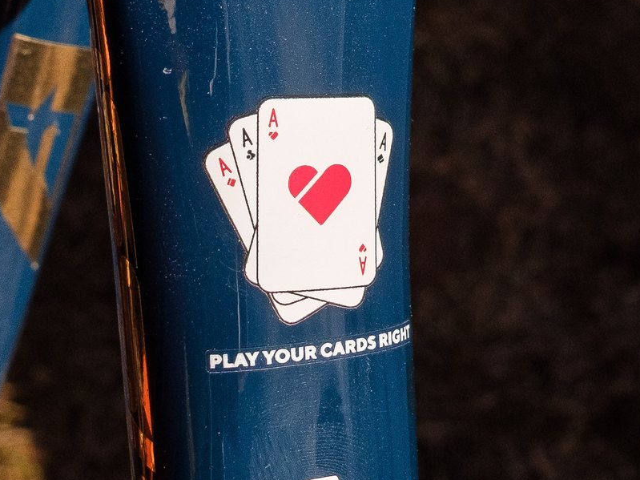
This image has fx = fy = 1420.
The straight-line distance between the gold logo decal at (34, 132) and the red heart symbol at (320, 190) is 92 mm.
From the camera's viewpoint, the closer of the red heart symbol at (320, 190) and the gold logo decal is the red heart symbol.
